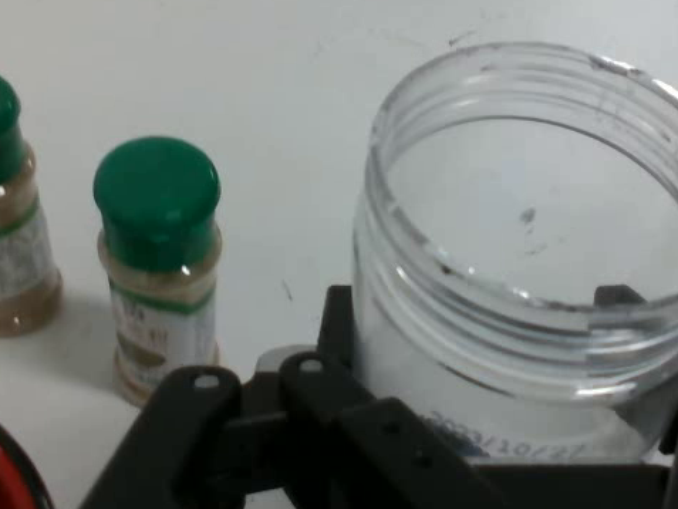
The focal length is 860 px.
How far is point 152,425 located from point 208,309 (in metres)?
0.163

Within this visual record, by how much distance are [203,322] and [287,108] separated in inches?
6.98

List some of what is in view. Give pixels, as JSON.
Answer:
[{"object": "jar", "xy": [552, 258]}]

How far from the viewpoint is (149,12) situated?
48.0cm

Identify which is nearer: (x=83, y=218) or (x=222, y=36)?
(x=83, y=218)

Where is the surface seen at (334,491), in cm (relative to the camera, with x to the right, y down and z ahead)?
(-0.1, 3.4, 12.5)

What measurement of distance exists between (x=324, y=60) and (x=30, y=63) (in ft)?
0.499

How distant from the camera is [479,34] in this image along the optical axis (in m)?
0.496

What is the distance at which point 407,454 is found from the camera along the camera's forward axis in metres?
0.110

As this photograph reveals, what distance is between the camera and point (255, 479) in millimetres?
141

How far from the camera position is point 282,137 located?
0.423 m

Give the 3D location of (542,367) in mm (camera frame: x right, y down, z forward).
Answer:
(33, 18, 141)

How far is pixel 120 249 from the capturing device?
0.256 m

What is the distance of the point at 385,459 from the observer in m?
0.109

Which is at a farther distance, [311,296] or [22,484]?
[311,296]

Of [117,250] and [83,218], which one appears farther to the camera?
[83,218]

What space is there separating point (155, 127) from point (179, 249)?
180mm

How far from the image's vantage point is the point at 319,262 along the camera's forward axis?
1.219 feet
